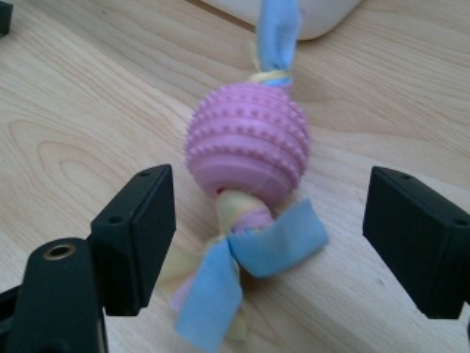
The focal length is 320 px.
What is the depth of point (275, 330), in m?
0.14
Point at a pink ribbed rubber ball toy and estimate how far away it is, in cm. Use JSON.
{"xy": [247, 143], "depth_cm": 12.2}
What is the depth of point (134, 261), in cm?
7.0
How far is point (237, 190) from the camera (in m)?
0.13
